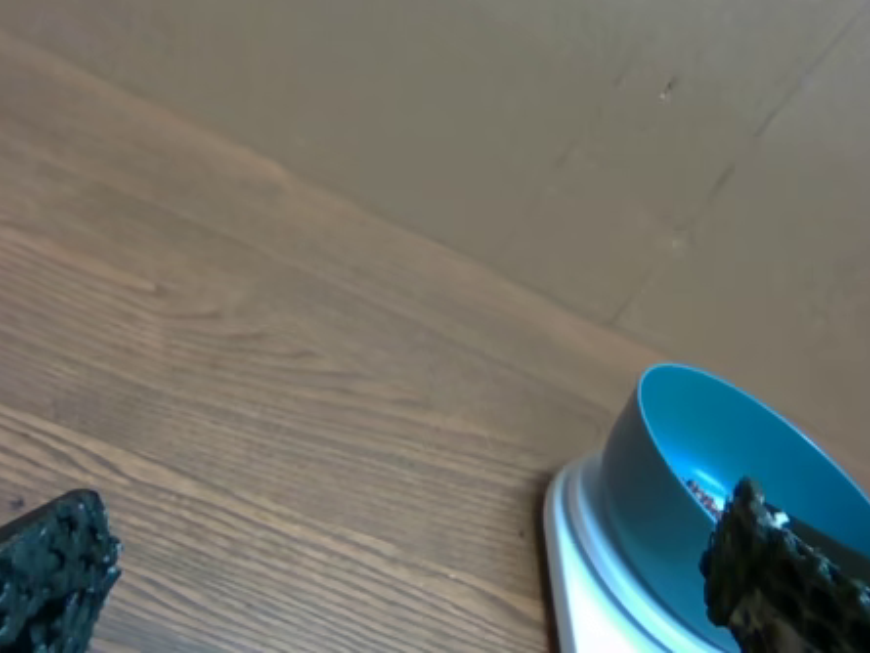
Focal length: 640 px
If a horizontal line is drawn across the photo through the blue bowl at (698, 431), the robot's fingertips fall below it.
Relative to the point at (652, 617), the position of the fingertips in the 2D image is higher.
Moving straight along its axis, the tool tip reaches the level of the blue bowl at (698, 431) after 259 mm.
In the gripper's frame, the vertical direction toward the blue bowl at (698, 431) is down.
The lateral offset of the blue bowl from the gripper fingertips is 177 mm to the right.
